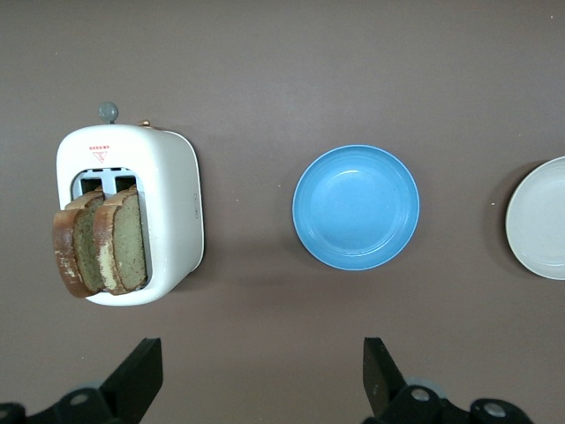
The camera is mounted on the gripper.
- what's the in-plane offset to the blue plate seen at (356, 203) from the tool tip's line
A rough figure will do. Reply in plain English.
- To face the blue plate seen at (356, 203) head-on, the hand should translate 5 in to the right and 2 in up.
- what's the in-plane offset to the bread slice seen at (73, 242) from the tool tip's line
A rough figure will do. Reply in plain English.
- To face the bread slice seen at (73, 242) head-on, the hand should translate 8 in to the left and 1 in up.
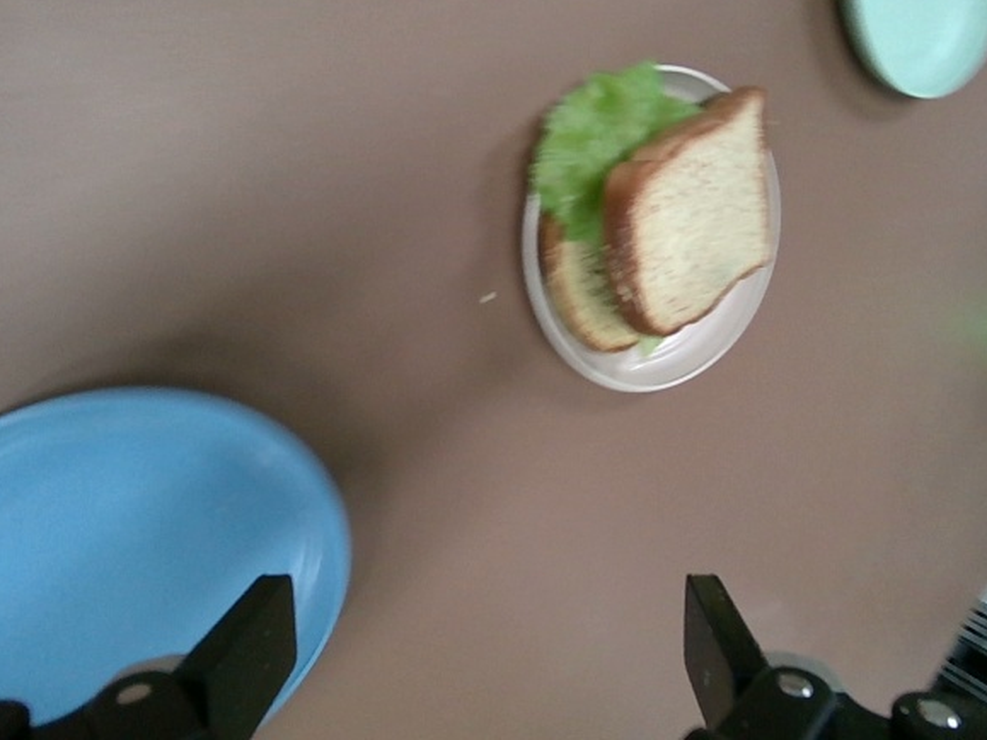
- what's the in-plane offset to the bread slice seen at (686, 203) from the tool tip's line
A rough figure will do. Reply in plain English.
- To face the bread slice seen at (686, 203) head-on, the hand should translate 4 in to the right and 5 in up.
